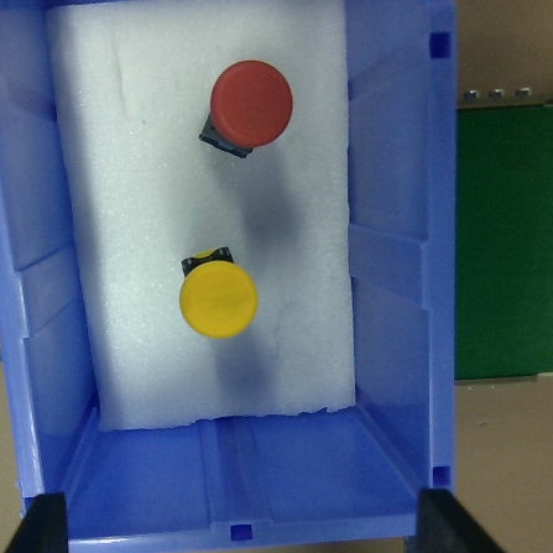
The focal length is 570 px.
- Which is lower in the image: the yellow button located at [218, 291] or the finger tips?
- The finger tips.
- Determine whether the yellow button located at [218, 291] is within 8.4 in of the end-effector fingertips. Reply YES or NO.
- YES.
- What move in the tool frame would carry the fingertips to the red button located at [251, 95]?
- Right by 0.5 in; up by 5.4 in; forward by 4.7 in.
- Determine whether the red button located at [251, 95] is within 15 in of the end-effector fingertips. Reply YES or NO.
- YES.
